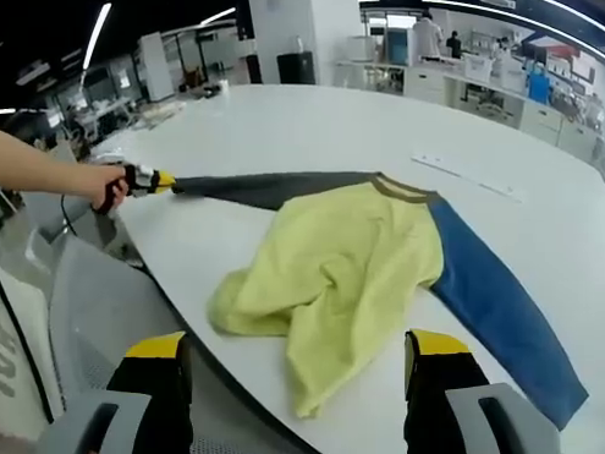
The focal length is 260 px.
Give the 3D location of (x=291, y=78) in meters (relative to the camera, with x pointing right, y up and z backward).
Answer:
(-0.116, 1.651, -2.557)

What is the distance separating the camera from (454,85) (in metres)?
2.135

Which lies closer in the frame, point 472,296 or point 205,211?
point 472,296

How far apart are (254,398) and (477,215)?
0.459m

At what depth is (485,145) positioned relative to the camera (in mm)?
617

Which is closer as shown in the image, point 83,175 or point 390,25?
point 83,175

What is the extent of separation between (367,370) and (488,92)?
512.1 centimetres

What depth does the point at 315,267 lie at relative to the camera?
35.8 centimetres

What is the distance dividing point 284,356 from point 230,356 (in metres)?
0.064

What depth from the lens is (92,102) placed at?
149.62 inches

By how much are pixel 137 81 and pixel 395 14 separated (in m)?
5.797

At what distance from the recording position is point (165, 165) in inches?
27.78

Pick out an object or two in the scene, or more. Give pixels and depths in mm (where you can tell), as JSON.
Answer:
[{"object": "dark grey sleeve", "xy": [265, 186], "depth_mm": 531}, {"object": "thin pale strip", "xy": [461, 174], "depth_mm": 505}, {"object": "grey mesh seat", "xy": [94, 296]}, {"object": "blue sleeve", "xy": [498, 302], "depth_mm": 267}, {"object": "white table", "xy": [314, 125], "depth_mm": 786}]

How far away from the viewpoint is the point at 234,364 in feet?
0.863

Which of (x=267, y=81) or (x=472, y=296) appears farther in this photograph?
(x=267, y=81)

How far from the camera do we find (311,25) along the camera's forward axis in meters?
2.221

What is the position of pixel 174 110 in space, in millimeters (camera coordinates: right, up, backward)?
(-727, 661, -1238)

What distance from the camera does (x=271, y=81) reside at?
307.2cm
